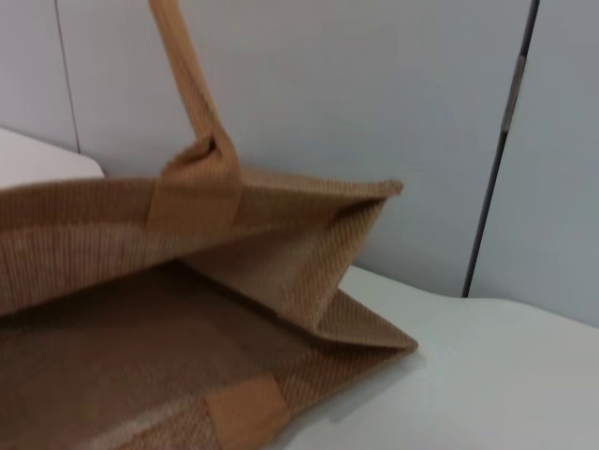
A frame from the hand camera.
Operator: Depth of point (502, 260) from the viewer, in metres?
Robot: 0.383 metres
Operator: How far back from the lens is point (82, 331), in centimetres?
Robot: 33.2 centimetres
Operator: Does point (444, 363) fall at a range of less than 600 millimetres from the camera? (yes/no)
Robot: yes
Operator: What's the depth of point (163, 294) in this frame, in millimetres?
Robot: 366 millimetres
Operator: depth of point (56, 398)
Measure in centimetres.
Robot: 28.7 centimetres
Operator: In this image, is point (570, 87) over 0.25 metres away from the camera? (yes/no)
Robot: yes
